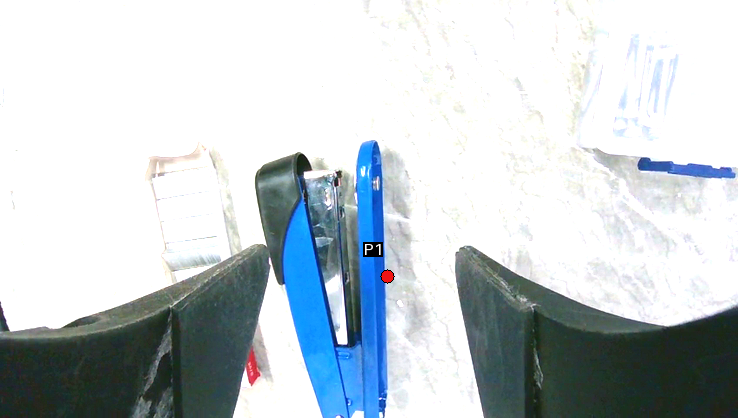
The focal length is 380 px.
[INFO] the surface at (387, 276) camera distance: 218 mm.
